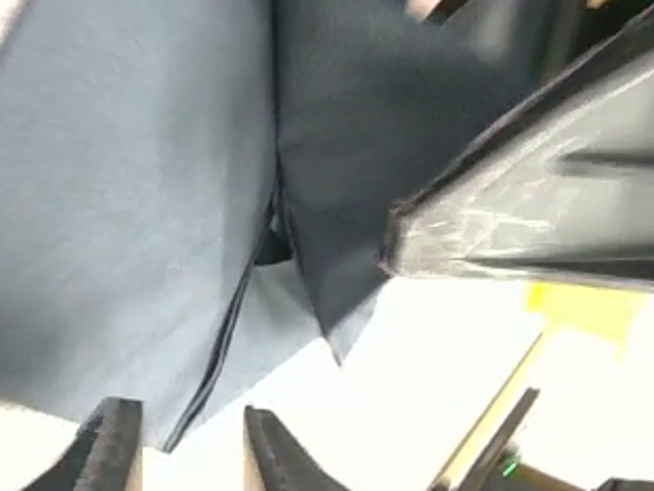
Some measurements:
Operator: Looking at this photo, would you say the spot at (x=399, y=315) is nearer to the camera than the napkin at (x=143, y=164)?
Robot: no
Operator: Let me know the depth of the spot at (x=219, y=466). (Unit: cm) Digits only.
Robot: 22.2
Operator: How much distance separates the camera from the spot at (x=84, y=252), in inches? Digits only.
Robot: 5.8
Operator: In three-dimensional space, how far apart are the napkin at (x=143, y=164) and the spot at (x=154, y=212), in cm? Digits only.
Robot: 1.2
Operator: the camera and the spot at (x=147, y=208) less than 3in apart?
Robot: no
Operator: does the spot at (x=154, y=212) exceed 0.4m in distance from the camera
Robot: no
